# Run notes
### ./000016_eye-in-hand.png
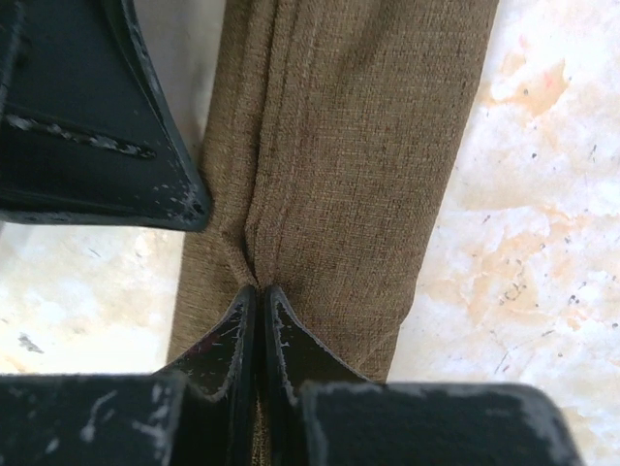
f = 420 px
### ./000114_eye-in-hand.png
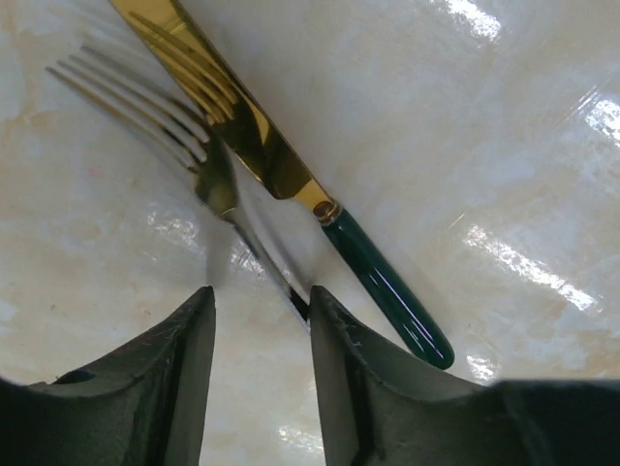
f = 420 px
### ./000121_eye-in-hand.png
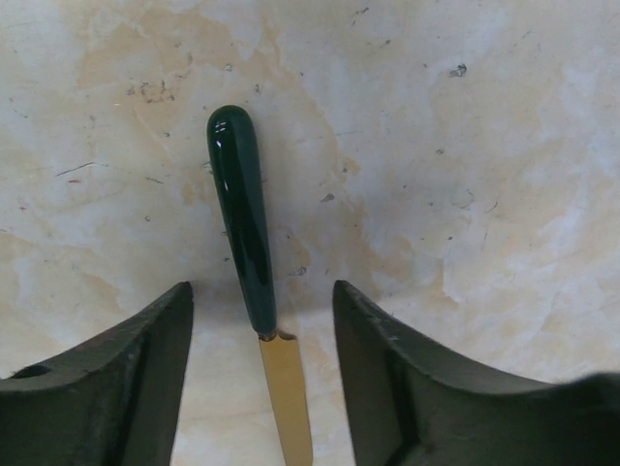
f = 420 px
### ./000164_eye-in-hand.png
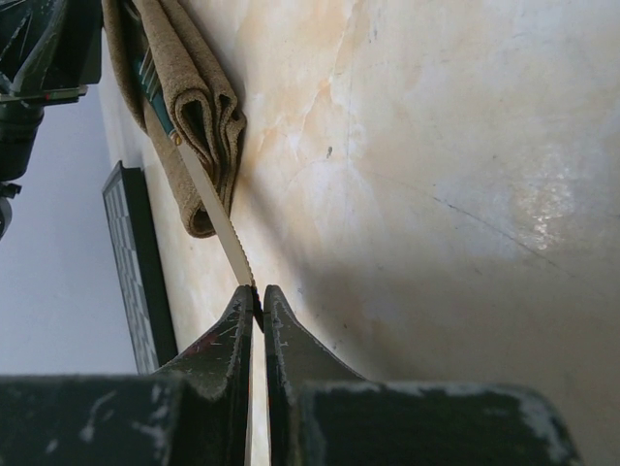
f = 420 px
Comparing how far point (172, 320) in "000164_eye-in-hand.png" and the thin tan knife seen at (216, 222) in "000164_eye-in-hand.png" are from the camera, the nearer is the thin tan knife seen at (216, 222) in "000164_eye-in-hand.png".
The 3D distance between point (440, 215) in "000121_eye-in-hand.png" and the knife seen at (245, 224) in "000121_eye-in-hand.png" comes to 0.074 meters.
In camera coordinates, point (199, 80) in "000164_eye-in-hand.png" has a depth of 0.156 meters.
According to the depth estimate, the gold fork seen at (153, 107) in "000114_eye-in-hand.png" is 0.113 meters from the camera.
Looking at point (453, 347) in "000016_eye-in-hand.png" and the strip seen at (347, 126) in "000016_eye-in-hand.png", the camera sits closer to the strip seen at (347, 126) in "000016_eye-in-hand.png".
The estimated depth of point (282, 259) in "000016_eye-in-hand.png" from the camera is 0.158 meters.
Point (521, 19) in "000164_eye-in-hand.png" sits 0.068 meters from the camera.
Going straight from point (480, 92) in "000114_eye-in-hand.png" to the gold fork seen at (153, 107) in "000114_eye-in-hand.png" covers 0.089 meters.
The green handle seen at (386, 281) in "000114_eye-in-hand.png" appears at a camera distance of 0.144 meters.
